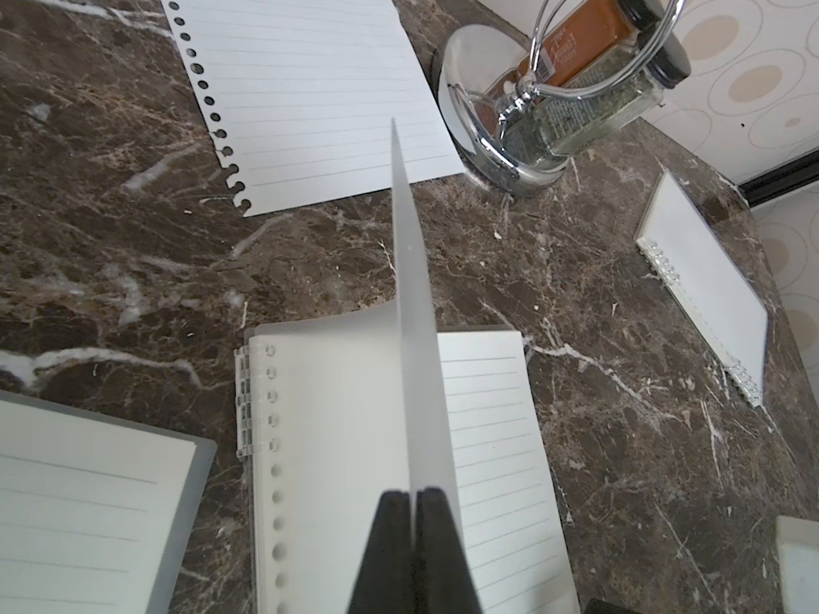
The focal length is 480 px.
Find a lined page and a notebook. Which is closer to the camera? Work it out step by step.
Lined page: at (296, 52), depth ≈ 30.4 cm
Notebook: at (678, 242), depth ≈ 51.3 cm
Comparison: 30.4 < 51.3
Answer: lined page
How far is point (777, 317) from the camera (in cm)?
62.4
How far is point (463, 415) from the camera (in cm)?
27.5
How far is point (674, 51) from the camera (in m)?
0.33
